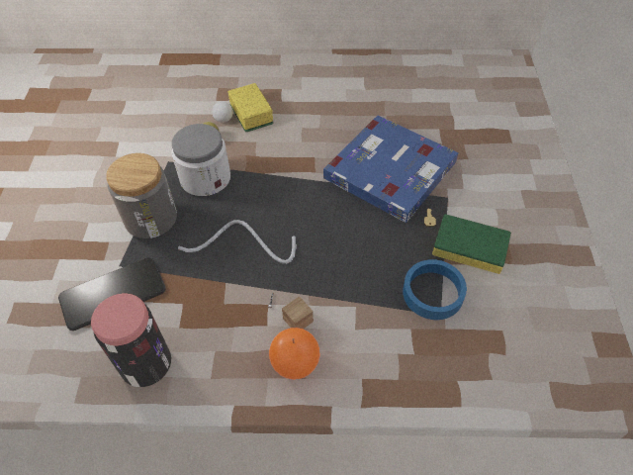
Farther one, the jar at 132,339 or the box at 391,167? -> the box
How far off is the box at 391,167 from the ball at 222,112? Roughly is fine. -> 0.34 m
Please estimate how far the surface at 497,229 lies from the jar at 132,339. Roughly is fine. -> 0.58 m
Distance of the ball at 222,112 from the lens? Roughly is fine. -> 1.08 m
